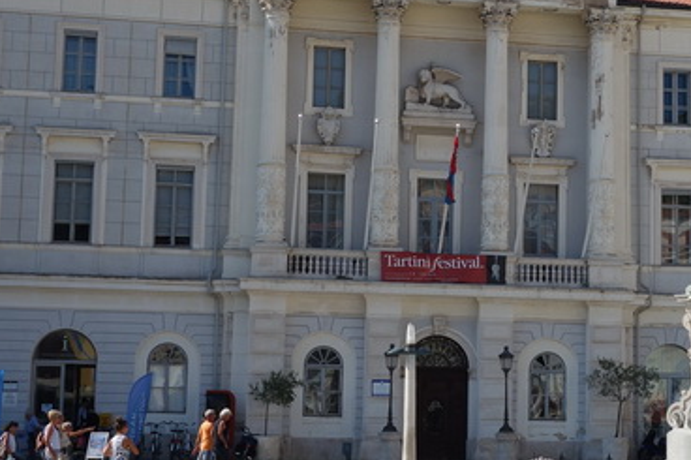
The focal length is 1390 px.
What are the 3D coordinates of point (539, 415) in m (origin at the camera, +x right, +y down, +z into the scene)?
(5.71, 5.48, 40.68)

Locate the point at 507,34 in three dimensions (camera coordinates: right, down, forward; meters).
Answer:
(4.89, -5.90, 41.75)

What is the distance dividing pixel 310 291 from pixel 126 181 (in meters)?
6.39

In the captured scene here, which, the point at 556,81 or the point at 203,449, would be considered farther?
the point at 556,81

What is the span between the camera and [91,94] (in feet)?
136

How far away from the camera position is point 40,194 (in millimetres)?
40988

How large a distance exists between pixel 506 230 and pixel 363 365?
5779 mm

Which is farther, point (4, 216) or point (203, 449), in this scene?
point (4, 216)

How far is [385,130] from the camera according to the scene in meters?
40.8

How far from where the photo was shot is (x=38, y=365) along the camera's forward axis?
133 feet

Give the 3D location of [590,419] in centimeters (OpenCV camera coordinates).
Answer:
(718, 558, 4045)

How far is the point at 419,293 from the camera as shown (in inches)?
1567

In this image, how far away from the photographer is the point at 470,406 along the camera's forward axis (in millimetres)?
40469

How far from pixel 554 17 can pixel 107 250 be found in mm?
15036

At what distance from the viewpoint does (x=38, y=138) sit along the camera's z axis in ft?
135

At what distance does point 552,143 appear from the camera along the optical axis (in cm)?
4205

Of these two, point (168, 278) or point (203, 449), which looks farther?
point (168, 278)

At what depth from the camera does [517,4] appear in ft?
136

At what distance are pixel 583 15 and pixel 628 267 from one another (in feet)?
25.6

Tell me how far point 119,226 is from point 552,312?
506 inches

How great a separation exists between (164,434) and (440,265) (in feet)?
29.8
